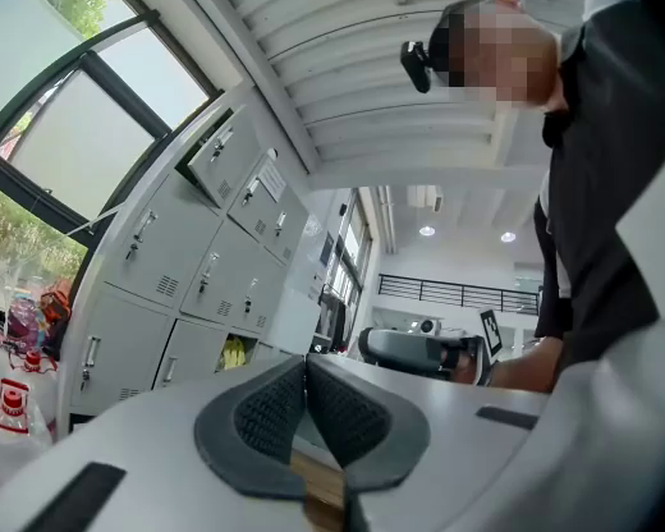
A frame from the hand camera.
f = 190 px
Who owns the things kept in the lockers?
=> The photo can't show that.
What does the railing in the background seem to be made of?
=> Black-painted metal
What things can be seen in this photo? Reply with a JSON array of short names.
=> ["lockers", "keys", "windows", "person in dark clothing", "black gripper jaws", "grey and black handheld device", "plastic bottles with red caps", "black railing", "ceiling lights"]
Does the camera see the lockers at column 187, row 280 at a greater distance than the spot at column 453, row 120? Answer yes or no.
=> no
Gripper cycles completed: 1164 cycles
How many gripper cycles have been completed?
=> 1164 cycles
